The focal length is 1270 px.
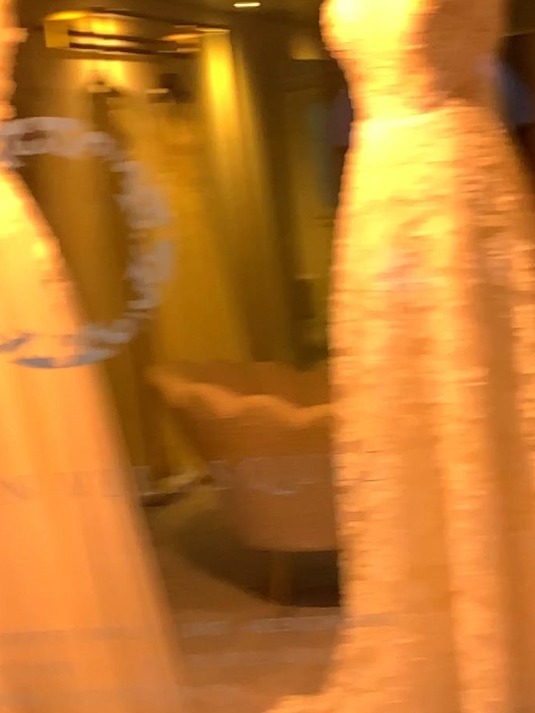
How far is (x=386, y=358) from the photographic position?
239 cm

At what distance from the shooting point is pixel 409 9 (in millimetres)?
2270

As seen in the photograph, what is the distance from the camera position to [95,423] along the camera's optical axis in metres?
2.64

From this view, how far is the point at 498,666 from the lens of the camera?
235 centimetres

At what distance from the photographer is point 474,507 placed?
2.34 m

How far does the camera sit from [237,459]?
11.6 feet

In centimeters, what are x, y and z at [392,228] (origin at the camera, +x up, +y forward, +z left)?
(24, 237, -23)

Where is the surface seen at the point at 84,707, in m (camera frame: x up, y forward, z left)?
(-0.65, 2.34, 0.34)

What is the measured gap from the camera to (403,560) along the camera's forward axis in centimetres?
240

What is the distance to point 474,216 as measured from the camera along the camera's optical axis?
2.29m

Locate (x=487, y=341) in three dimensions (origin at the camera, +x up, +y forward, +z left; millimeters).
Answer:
(29, 2306, -398)

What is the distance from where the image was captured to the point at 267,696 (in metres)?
2.61
